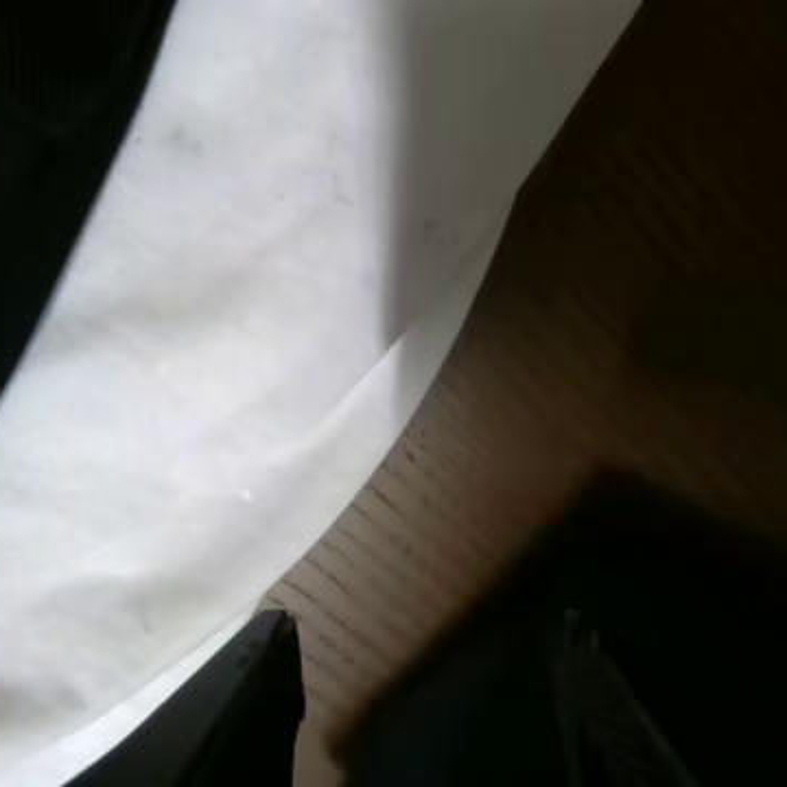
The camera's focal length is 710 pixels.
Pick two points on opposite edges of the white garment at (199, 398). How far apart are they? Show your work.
Physical size ≈ 6.4 cm
Endpoints: (48, 310), (358, 491)
Apparent size = √((358 - 48)² + (491 - 310)²) = 359 px
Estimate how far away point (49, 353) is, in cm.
12.3
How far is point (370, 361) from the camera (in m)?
0.129
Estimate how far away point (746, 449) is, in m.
0.140
